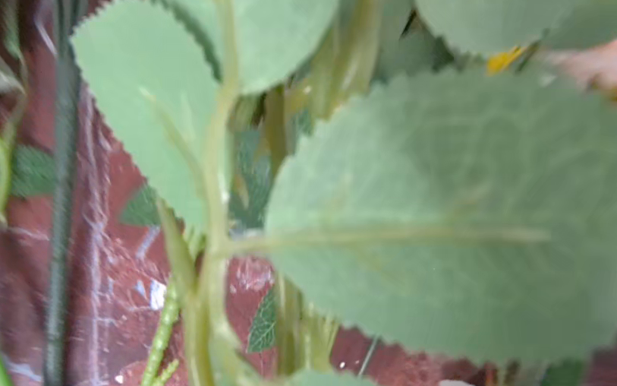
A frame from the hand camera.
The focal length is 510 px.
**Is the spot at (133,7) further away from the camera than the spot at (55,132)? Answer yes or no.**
no

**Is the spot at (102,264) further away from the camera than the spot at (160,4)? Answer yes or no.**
yes

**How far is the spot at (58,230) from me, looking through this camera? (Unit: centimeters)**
18.3

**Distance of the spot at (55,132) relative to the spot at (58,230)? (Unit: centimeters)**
3.9

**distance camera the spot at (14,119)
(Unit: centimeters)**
19.2

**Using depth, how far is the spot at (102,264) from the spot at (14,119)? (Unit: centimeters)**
6.2

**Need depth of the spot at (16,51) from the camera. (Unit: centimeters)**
19.6

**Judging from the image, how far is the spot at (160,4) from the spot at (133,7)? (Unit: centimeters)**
0.5

